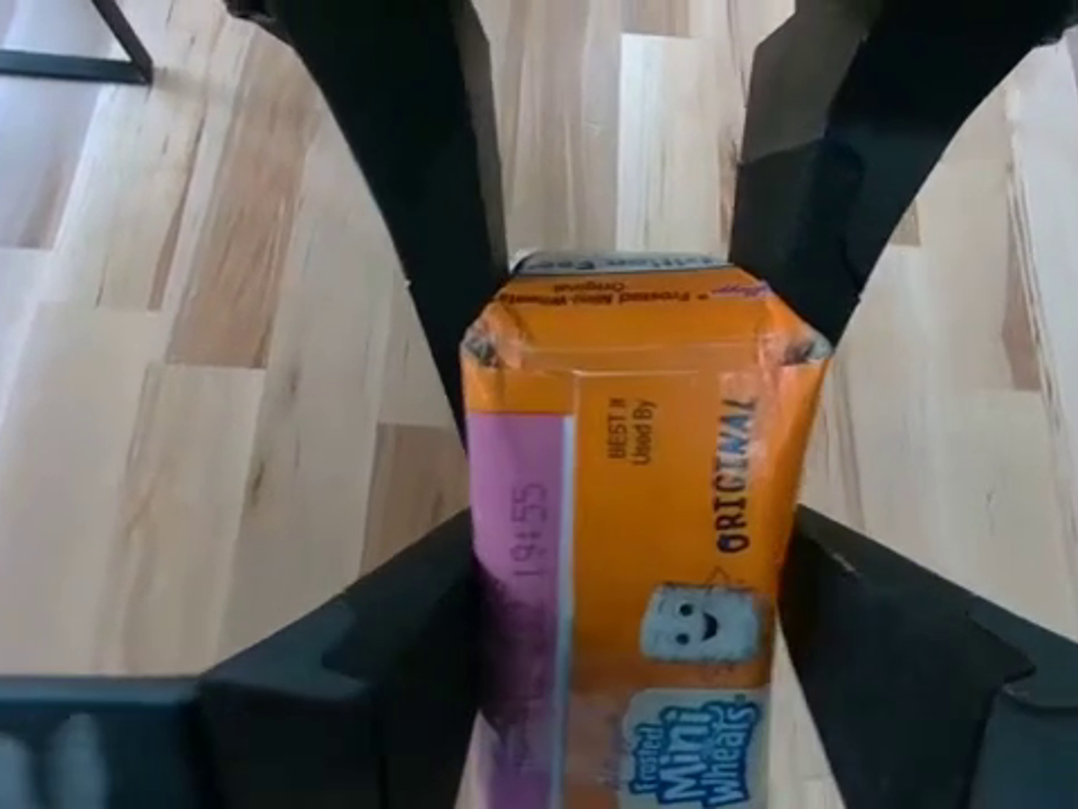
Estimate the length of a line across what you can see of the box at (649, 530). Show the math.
Actual span ≈ 3.7 cm
Opposite edges: (474, 530), (791, 530)
Span in the image = 791 - 474 = 317 px
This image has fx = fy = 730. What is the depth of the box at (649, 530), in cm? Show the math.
Depth = focal length * actual span / span in the image = 730 * 3.7 / 317 = 8.5 cm
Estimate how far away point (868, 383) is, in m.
0.292
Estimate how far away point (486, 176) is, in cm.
9.0
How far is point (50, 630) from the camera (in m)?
0.242
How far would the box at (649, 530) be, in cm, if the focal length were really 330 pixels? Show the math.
Depth = focal length * actual span / span in the image = 330 * 3.7 / 317 = 3.9 cm
